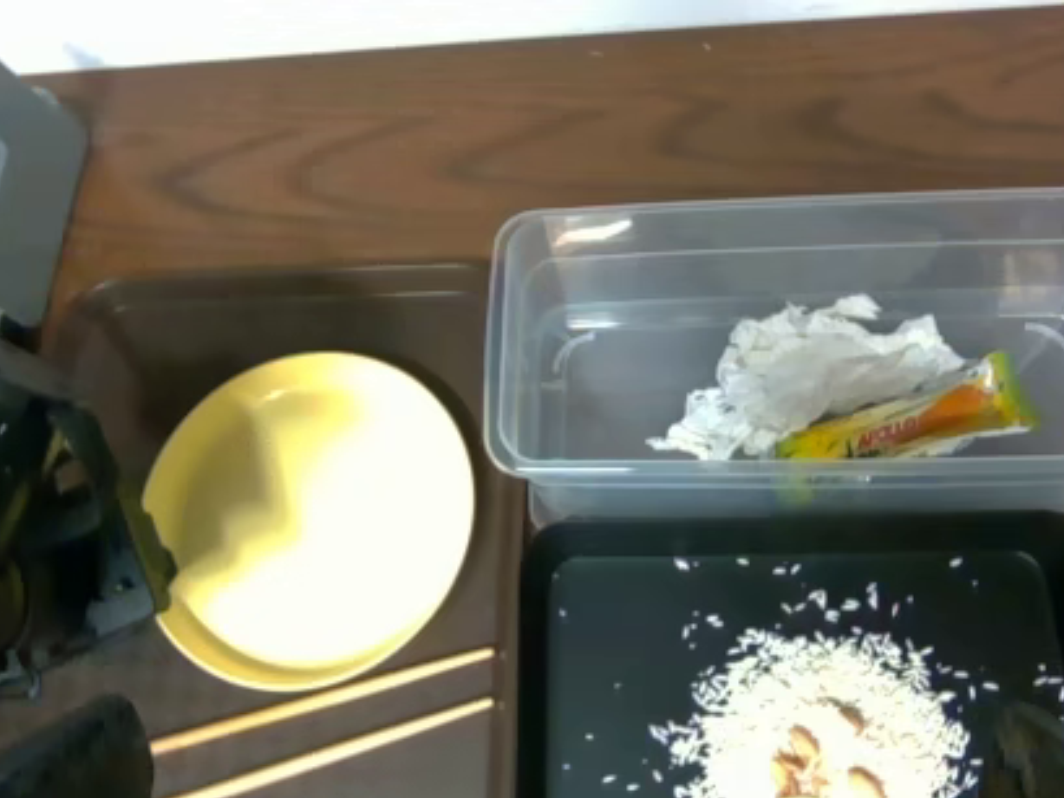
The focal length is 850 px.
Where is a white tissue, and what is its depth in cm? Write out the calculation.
Location: (807, 365)
Edge pixels: (768, 318), (813, 420)
Apparent size = sqrt((813 - 768)^2 + (420 - 318)^2) = 111 px
Real size ≈ 6.1 cm
Depth = focal length * real size / apparent size = 850 * 6.1 / 111 = 46.7 cm
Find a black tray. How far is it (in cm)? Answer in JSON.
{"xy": [1010, 609], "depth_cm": 41.0}
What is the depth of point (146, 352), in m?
0.515
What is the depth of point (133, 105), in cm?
58.8
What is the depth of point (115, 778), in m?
0.089
